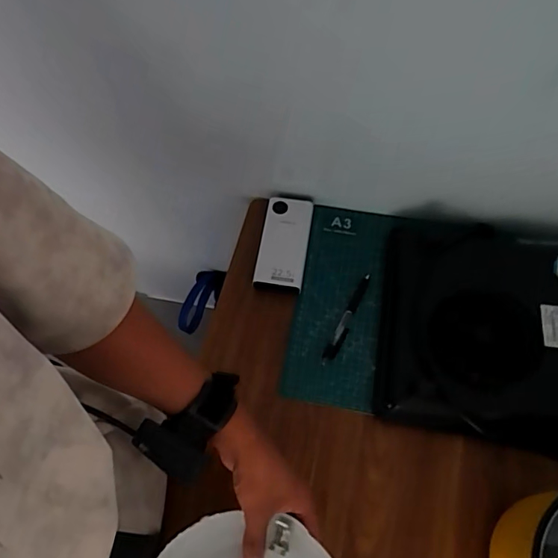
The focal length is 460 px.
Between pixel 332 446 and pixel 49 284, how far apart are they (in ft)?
1.316

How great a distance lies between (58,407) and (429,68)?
0.371m

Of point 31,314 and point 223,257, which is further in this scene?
point 223,257

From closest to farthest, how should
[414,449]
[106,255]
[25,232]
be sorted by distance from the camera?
[25,232] → [106,255] → [414,449]

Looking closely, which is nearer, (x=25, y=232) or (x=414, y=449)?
(x=25, y=232)

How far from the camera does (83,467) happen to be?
297 millimetres

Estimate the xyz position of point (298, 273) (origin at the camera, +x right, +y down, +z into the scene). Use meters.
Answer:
(0.027, -0.007, 0.646)

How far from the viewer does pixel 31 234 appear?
28.4cm

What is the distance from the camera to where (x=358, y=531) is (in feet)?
1.697

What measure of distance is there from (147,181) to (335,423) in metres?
0.580

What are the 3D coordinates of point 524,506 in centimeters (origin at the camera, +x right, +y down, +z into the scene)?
(27.1, 25.3, 51.1)

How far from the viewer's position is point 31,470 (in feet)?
0.902

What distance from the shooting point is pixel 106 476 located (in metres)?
0.301

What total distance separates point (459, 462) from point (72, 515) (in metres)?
0.438

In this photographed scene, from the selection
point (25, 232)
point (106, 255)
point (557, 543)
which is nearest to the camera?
point (25, 232)

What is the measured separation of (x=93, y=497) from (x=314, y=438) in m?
0.334

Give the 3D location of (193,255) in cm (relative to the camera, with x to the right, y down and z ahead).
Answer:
(-20.3, -5.6, 108.7)

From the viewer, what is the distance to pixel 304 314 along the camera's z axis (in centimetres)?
63.4

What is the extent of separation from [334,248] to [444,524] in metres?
0.377

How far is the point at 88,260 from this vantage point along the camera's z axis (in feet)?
1.079

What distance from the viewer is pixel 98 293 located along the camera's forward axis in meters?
0.342

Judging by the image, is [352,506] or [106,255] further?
[352,506]

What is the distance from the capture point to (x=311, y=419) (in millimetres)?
586
